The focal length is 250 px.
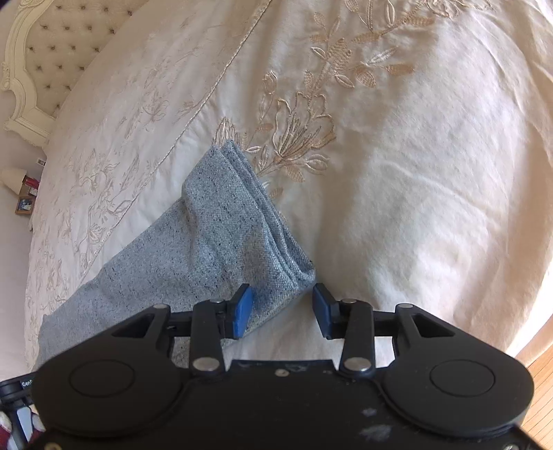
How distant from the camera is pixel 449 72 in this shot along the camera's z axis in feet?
0.32

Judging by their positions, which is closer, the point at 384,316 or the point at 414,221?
the point at 384,316

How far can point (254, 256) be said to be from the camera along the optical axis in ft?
0.51

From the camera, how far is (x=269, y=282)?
0.15 metres

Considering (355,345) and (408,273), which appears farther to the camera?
(408,273)

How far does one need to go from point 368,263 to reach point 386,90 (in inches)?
3.76

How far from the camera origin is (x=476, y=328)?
0.11 metres

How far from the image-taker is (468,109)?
9.6cm

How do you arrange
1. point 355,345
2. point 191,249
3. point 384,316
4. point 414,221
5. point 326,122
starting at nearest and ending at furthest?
point 355,345, point 384,316, point 414,221, point 326,122, point 191,249

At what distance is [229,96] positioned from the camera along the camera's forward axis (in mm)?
220

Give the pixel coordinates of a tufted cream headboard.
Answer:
[52,52]

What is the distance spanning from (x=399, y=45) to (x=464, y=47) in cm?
3.9

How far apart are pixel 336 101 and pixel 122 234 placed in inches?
11.37

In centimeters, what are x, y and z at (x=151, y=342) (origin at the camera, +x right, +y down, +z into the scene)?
(-3.7, 3.2, 6.0)

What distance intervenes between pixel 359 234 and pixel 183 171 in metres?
0.19

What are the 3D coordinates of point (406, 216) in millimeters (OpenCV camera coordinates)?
(62, -5, 119)

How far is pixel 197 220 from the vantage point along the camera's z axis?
188mm

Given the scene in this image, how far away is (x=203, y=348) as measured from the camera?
0.06 metres
